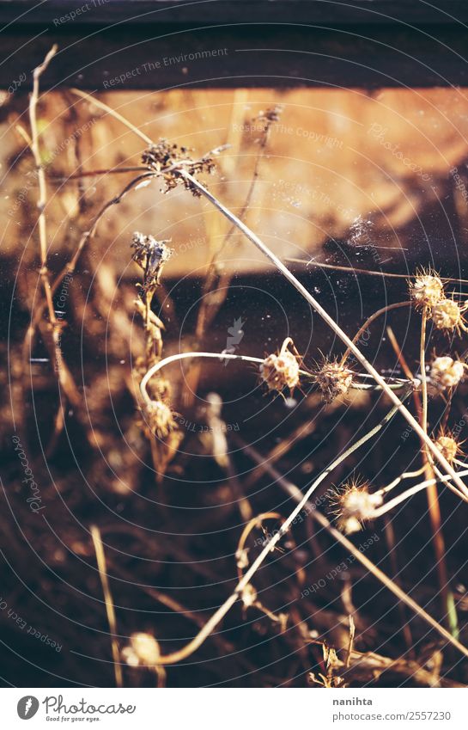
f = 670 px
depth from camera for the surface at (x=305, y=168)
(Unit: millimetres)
About 262 mm.
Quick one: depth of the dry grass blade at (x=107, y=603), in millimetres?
About 268 mm.
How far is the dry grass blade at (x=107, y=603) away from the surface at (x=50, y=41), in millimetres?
About 220 mm.
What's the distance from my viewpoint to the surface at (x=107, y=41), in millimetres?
About 259 mm.
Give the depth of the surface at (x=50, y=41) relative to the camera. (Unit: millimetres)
About 259 mm.
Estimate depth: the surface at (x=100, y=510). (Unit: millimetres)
About 271 mm.
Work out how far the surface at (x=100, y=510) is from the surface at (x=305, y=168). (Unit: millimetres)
About 157 mm.
